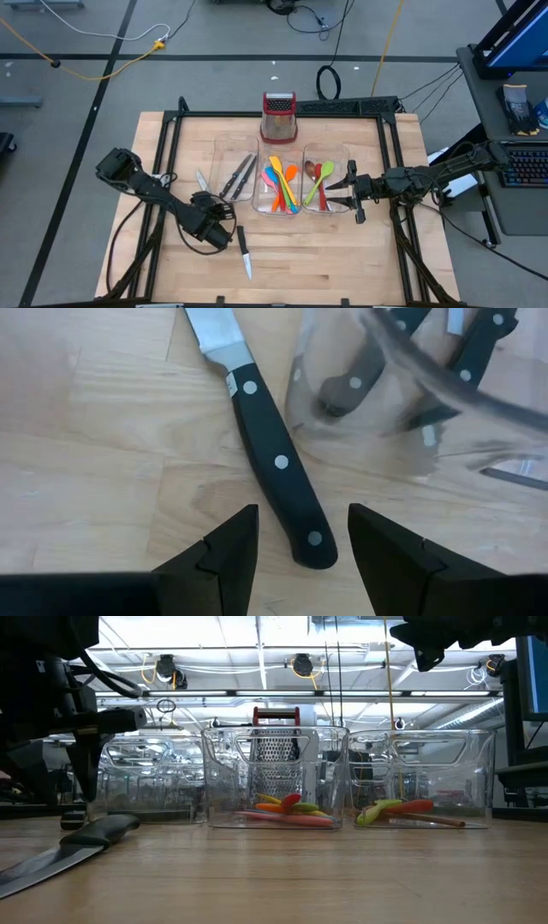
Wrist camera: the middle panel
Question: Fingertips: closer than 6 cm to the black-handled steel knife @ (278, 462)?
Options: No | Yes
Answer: Yes

